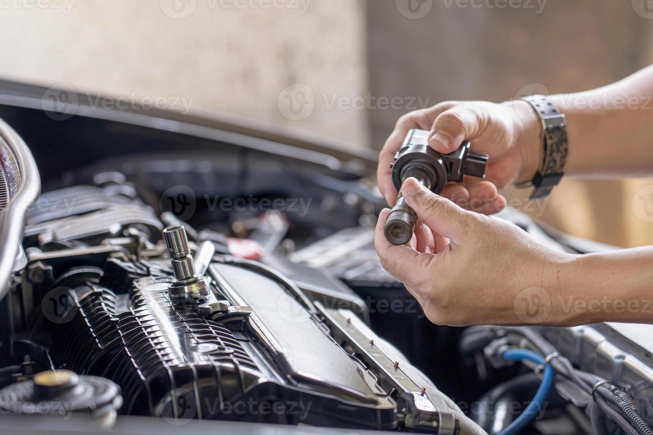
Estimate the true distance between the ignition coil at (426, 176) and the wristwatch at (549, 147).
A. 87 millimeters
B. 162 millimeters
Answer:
B
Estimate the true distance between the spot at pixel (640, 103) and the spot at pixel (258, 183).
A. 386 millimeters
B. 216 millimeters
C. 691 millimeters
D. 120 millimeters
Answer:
A
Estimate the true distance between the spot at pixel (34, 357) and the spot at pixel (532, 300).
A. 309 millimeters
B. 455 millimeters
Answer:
A
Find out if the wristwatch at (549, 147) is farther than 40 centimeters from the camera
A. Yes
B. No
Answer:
A
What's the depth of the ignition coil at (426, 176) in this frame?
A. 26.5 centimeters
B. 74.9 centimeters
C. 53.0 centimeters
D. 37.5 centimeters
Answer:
C
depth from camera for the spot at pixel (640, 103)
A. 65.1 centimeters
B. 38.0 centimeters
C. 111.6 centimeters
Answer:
A
